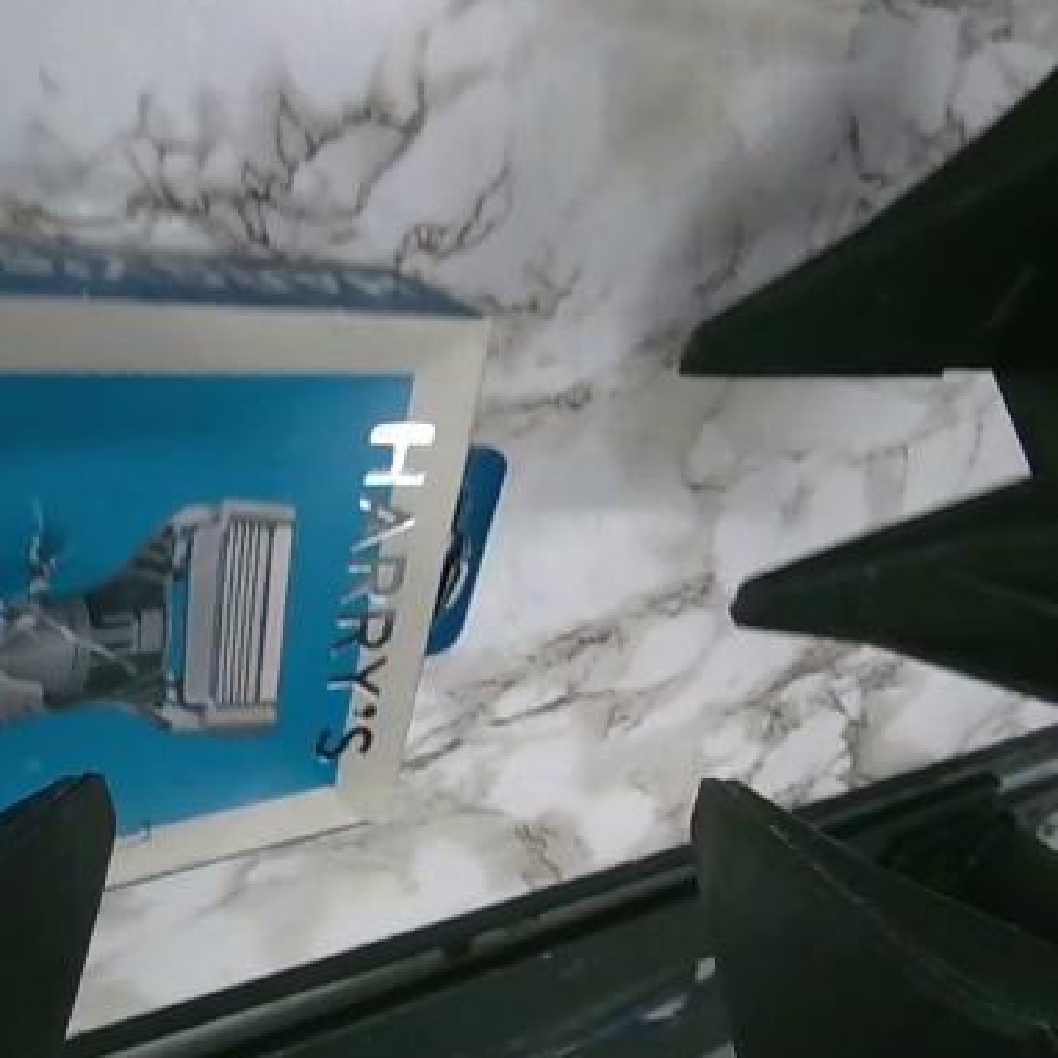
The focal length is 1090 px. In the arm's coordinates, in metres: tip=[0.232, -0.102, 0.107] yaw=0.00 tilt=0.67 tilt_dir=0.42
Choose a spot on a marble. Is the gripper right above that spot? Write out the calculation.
Marble: pixel (594, 162)
Spot straight below the gripper: (203, 603)
Offset right in the picture: about 0.112 m
Offset up in the picture: about 0.055 m
Picture right, in the arm's axes = (cos(yaw), sin(yaw)) = (cos(0.00), sin(0.00)) = (1.000, 0.000)
Picture up, in the arm's axes = (-sin(yaw), cos(yaw)) = (0.000, 1.000)
Move = offset right * picture right + offset up * picture up = 0.112 * (1.000, 0.000) + 0.055 * (0.000, 1.000) = (0.112, 0.055) m
Goal = tip + move = (0.232, -0.102) + (0.112, 0.055) = (0.344, -0.047) m
Length of the move = sqrt(0.112^2 + 0.055^2) = 0.125 m
Lined up (within 0.02 m)? 0.125 >= 0.02, so no
